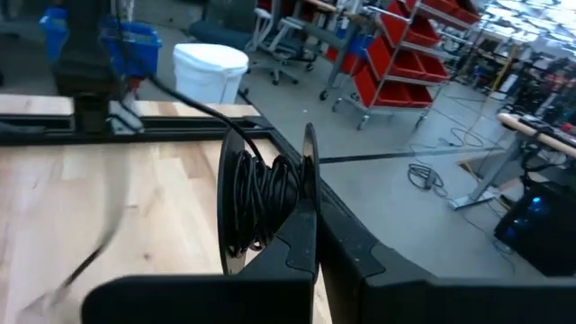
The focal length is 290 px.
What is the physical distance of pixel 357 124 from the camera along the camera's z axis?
124.48 inches

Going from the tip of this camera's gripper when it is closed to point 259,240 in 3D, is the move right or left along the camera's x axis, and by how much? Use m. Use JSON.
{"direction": "left", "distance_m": 0.023}

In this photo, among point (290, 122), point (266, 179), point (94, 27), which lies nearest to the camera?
point (266, 179)

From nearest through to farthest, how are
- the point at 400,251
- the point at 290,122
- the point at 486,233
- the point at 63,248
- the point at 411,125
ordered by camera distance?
the point at 63,248
the point at 400,251
the point at 486,233
the point at 290,122
the point at 411,125

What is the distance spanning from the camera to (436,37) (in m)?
2.907

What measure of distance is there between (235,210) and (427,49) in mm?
3406

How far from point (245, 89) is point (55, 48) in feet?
5.626

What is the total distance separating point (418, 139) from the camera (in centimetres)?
332.1

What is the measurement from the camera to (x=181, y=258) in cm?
38.0

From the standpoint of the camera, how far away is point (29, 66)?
6.745 feet

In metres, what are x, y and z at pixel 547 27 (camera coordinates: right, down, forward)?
(4.021, -2.115, 4.494)

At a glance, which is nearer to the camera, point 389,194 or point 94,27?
point 94,27

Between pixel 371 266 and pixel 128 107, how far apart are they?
0.604m

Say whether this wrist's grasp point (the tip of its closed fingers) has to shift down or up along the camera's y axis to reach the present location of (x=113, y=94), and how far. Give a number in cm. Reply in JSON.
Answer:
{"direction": "up", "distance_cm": 13.6}

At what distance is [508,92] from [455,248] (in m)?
4.506

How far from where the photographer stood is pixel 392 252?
2.66 inches

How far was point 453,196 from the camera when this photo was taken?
2.457m

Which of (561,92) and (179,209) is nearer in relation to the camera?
(179,209)

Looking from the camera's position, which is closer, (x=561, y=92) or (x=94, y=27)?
(x=94, y=27)

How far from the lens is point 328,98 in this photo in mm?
3589

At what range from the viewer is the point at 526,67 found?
4788mm

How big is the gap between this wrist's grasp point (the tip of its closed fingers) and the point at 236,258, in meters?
0.038

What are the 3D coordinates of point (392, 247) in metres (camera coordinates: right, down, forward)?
(0.615, 0.498, 1.723)

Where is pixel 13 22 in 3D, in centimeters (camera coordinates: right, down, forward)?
(-176.8, -90.1, 185.7)

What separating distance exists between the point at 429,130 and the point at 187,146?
3764 mm

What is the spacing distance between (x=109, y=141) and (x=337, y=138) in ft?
7.653

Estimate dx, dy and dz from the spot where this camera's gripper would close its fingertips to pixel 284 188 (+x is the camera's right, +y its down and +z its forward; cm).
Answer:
(-1.2, -0.8, 1.0)
